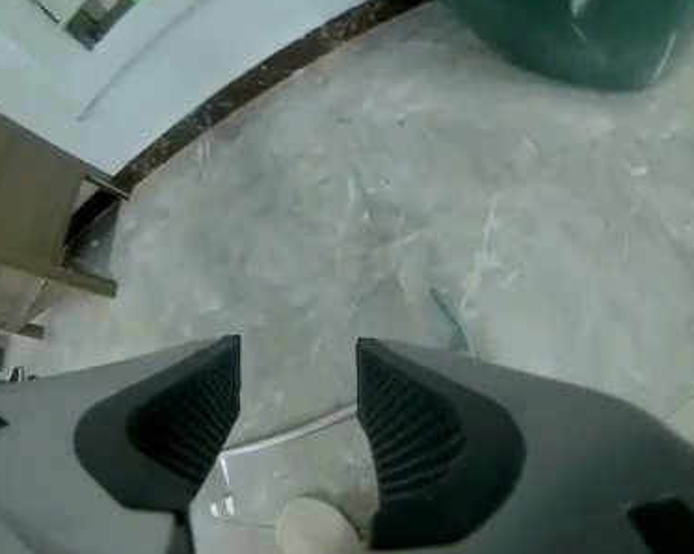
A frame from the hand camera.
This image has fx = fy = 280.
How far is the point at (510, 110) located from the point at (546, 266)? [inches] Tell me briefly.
Best guess: 11.4 inches.
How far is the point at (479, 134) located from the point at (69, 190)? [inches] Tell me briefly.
Best guess: 45.5 inches.
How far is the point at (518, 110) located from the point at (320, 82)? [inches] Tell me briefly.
Best guess: 19.2 inches.
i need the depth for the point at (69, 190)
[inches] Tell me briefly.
About 23.9 inches from the camera.
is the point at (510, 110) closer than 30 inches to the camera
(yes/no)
yes
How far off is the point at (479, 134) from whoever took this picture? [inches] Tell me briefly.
Roughly 17.6 inches.
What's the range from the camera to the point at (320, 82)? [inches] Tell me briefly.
About 24.6 inches.
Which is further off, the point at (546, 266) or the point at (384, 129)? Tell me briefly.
The farther one is the point at (384, 129).
